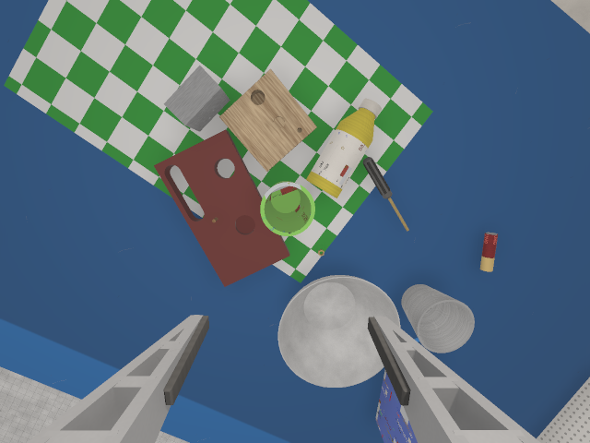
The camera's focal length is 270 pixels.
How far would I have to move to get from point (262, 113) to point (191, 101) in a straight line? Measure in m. 0.10m
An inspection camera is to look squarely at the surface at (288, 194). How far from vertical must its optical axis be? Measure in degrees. 0°
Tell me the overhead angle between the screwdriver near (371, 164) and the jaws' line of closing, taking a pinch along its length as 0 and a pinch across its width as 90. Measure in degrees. 56°
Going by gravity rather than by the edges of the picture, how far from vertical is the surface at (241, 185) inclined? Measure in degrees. 90°
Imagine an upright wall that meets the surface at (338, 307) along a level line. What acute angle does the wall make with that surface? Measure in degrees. 90°
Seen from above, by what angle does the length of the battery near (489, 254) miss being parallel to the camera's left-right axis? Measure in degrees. 89°
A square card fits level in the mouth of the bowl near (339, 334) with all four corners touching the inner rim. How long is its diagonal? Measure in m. 0.18m
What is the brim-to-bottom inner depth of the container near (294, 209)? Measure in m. 0.11m
